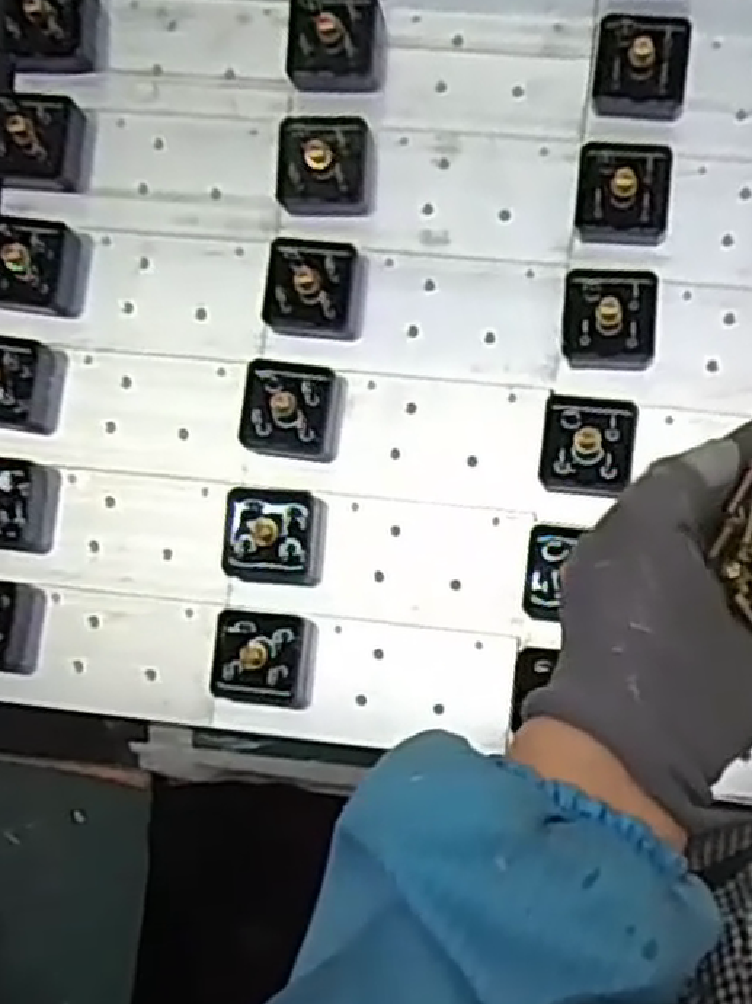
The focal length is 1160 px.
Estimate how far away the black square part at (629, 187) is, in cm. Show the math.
Opposite edges: (624, 145), (624, 244)
True size ≈ 3.9 cm
Apparent size = 244 − 145 = 99 px
Distance from the camera = focal length × true size ÷ apparent size = 1160 × 3.9 ÷ 99 = 45.7 cm
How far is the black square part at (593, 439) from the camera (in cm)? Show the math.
Opposite edges: (587, 398), (587, 495)
True size ≈ 3.8 cm
Apparent size = 495 − 398 = 97 px
Distance from the camera = focal length × true size ÷ apparent size = 1160 × 3.8 ÷ 97 = 45.4 cm
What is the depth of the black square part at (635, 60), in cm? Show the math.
Opposite edges: (642, 16), (642, 118)
True size ≈ 3.9 cm
Apparent size = 118 − 16 = 102 px
Distance from the camera = focal length × true size ÷ apparent size = 1160 × 3.9 ÷ 102 = 44.4 cm
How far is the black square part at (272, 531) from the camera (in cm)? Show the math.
Opposite edges: (223, 536), (321, 536)
True size ≈ 3.9 cm
Apparent size = 321 − 223 = 98 px
Distance from the camera = focal length × true size ÷ apparent size = 1160 × 3.9 ÷ 98 = 46.2 cm
